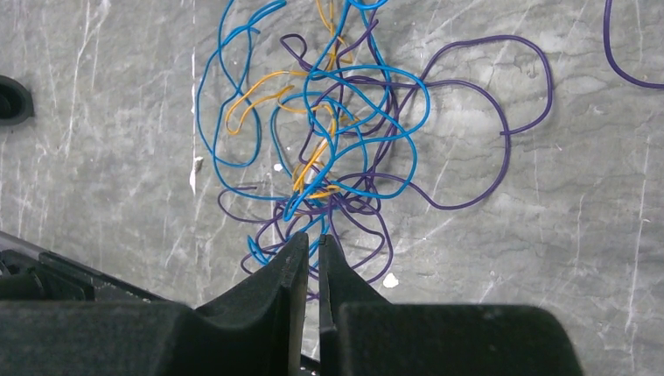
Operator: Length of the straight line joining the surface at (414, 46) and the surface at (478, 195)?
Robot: 87 mm
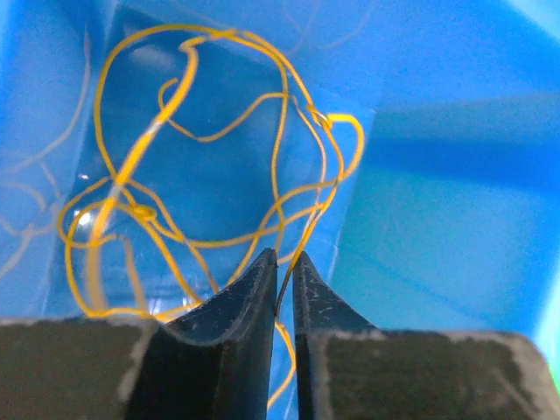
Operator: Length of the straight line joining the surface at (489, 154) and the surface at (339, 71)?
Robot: 67 mm
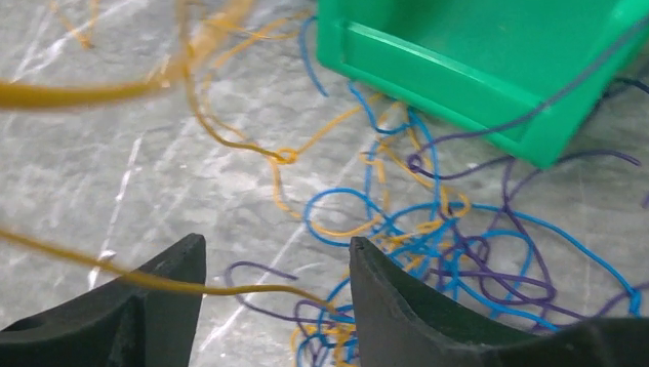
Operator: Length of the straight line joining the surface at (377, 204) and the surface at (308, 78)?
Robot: 86 mm
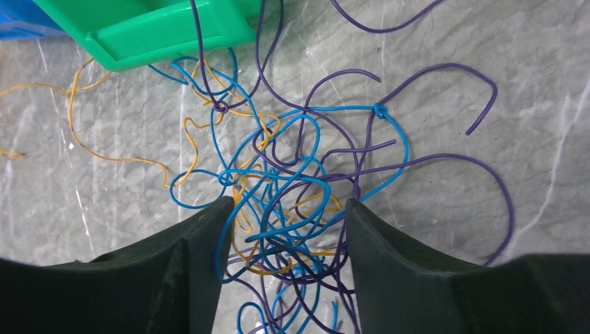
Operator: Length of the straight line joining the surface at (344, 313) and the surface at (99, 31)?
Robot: 236 mm
